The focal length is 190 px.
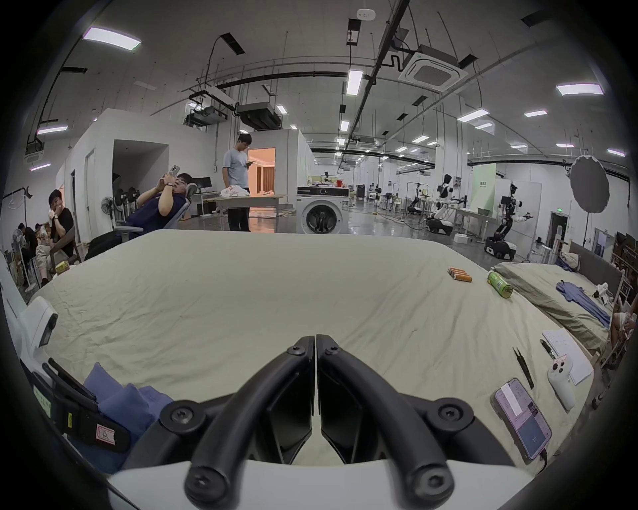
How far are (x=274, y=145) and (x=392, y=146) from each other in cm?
511.9

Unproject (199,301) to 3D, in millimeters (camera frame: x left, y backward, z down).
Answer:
(293, -395, 114)

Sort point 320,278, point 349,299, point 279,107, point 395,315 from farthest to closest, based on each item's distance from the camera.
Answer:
point 279,107, point 320,278, point 349,299, point 395,315

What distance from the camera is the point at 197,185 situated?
496.5cm

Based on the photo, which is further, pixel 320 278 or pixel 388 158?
pixel 388 158

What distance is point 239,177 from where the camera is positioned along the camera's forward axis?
248.2cm

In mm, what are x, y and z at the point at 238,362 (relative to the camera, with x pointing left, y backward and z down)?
(132, -258, 173)

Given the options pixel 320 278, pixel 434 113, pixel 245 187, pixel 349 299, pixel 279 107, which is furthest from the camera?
pixel 279 107

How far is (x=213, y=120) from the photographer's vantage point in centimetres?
469.1

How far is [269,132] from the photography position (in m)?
5.962

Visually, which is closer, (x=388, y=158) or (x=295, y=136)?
(x=295, y=136)

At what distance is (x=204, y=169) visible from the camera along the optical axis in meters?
5.500

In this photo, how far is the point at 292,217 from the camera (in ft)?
18.107

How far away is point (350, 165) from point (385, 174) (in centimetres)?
155.8

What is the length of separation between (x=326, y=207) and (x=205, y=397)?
213.3 cm

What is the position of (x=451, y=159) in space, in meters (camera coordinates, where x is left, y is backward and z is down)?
(-4.746, -5.144, -3.442)

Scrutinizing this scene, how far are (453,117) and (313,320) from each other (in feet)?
27.320

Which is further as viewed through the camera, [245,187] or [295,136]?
[295,136]

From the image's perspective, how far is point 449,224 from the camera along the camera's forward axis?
13.169 feet

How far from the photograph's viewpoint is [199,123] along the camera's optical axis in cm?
459.4

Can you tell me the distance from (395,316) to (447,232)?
485.4cm

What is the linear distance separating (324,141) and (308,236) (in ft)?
26.838

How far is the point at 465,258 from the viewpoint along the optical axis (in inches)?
31.01
